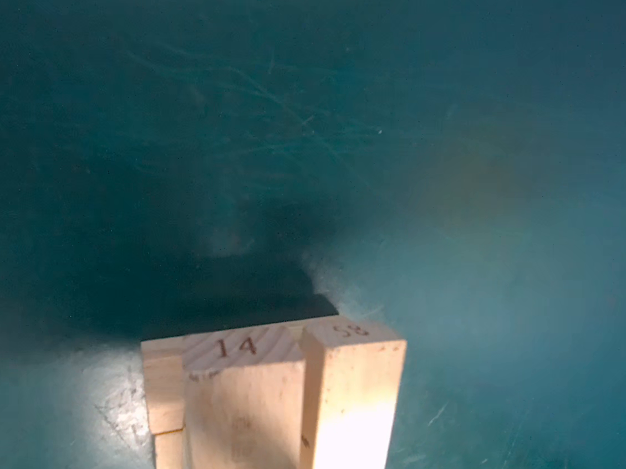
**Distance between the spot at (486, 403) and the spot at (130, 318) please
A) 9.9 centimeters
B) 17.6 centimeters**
B

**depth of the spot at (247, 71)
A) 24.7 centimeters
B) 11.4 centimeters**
B

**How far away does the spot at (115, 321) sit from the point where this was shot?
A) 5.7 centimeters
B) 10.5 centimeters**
B

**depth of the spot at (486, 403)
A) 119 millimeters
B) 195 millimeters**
B

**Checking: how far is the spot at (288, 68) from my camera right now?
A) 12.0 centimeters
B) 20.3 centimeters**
A

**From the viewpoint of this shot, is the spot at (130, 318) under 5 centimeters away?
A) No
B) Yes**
A

